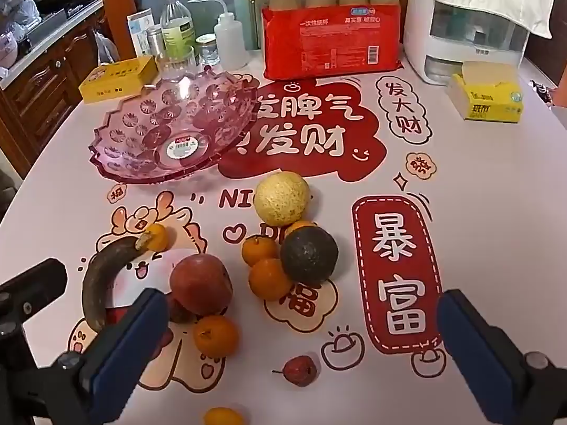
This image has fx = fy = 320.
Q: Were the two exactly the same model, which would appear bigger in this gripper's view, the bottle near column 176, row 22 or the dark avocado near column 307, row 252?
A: the dark avocado
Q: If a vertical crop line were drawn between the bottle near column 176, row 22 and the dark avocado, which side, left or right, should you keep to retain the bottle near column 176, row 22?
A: left
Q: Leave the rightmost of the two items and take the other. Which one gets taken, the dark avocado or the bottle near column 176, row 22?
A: the bottle
